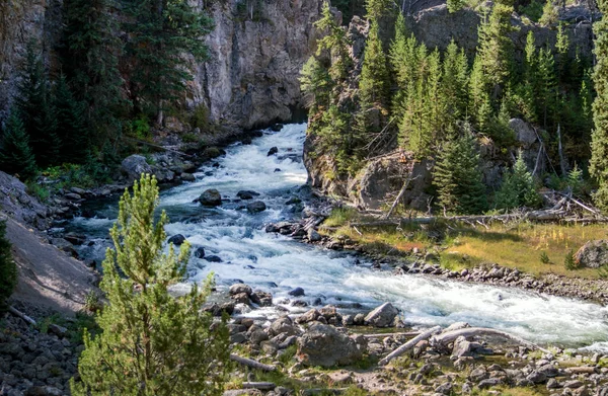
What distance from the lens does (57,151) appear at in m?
39.9

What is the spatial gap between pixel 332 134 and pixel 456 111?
27.9 ft

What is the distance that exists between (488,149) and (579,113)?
812 centimetres

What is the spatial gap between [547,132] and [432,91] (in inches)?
340

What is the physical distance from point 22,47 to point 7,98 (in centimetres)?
477

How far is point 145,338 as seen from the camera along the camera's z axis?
24.7 ft

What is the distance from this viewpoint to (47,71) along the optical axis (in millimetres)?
45531

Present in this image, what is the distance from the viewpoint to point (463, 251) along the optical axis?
26.6 metres

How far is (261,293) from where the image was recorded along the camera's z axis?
71.7 feet

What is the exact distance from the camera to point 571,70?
39.2 metres

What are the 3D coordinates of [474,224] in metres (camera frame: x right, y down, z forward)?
(9.08, 1.40, 28.84)

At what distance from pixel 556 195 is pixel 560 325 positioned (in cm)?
1366

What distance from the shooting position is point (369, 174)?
1319 inches

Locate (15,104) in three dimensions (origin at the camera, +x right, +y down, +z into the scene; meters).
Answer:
(-21.12, -6.83, 39.72)

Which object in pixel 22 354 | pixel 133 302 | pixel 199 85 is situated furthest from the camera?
pixel 199 85

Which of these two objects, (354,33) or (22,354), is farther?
(354,33)

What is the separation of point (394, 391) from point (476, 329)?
16.3 feet

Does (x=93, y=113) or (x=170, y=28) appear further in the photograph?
(x=170, y=28)

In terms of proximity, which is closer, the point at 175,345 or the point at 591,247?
the point at 175,345

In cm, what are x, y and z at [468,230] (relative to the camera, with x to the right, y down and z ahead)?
(861, 170, 2836)

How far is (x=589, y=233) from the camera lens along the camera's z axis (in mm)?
26812

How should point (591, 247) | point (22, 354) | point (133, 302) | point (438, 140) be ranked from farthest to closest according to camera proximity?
point (438, 140)
point (591, 247)
point (22, 354)
point (133, 302)

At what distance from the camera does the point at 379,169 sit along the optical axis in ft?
109
